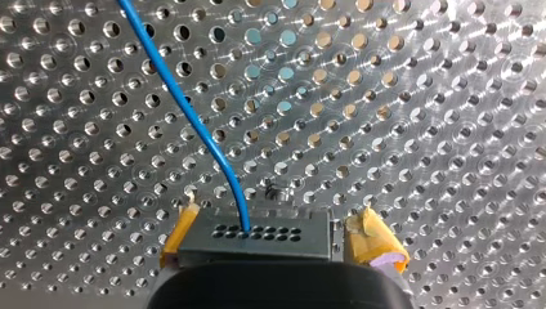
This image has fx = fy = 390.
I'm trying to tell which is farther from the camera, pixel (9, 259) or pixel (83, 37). pixel (9, 259)
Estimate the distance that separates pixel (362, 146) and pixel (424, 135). ~4cm
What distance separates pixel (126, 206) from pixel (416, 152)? ~19cm
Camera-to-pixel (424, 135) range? ~24cm
